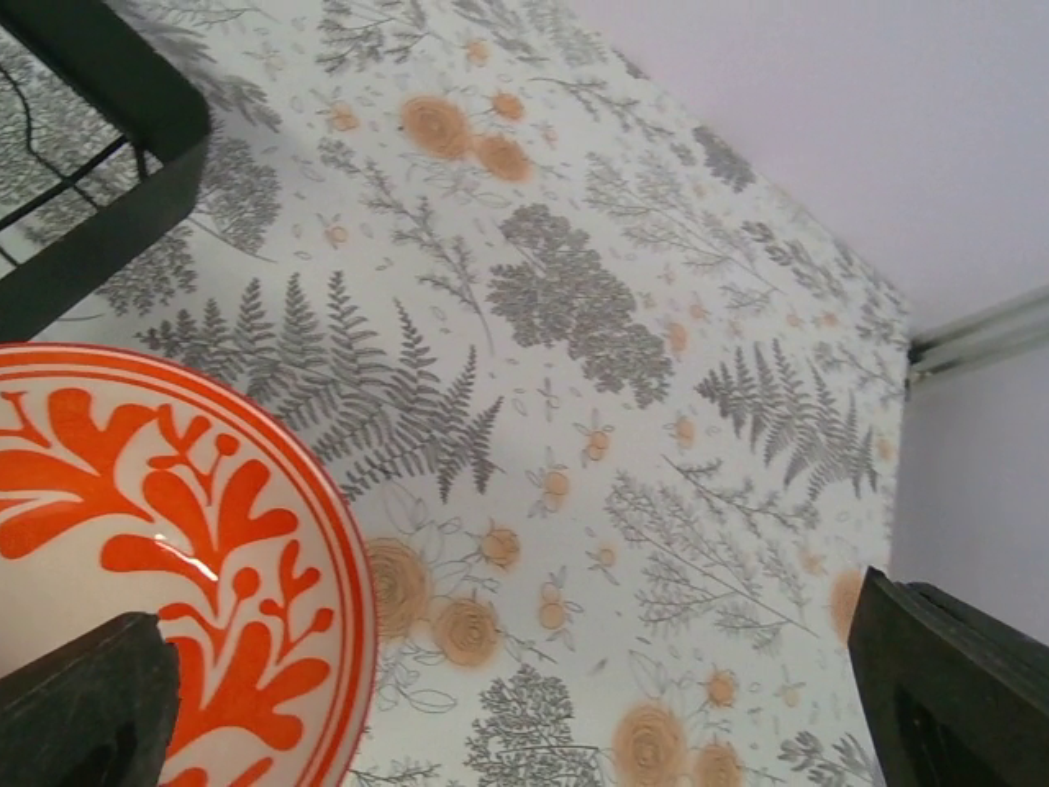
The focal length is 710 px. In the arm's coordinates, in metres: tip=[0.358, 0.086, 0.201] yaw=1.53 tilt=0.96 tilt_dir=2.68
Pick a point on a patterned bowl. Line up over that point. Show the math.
Patterned bowl: pixel (46, 484)
Where the gripper would land: (353, 668)
Error right in the picture ≈ -0.067 m
Error up in the picture ≈ 0.038 m
Picture right, in the arm's axes = (cos(yaw), sin(yaw)) = (cos(1.53), sin(1.53)) = (0.041, 0.999)
Picture up, in the arm's axes = (-sin(yaw), cos(yaw)) = (-0.999, 0.041)
Move = error right · picture right + error up · picture up = -0.067 · (0.041, 0.999) + 0.038 · (-0.999, 0.041) = (-0.041, -0.065) m
Goal = tip + move = (0.358, 0.086) + (-0.041, -0.065) = (0.317, 0.021) m
Distance to move = √((-0.041)² + (-0.065)²) = 0.077 m
Already lined up (within 0.02 m)? 0.077 ≥ 0.02, so no
